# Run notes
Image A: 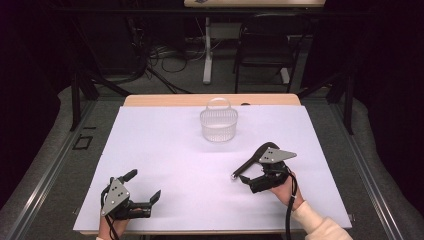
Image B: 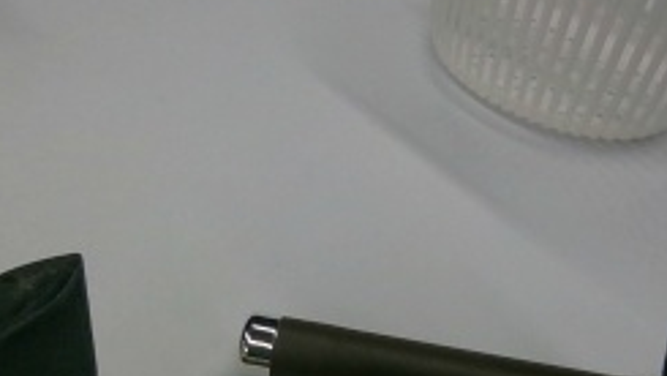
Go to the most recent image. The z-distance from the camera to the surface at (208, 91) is 266 millimetres.
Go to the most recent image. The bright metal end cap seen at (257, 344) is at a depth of 155 millimetres.
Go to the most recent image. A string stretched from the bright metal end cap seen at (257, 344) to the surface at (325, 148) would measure 105 millimetres.
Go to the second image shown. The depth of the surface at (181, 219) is 213 millimetres.
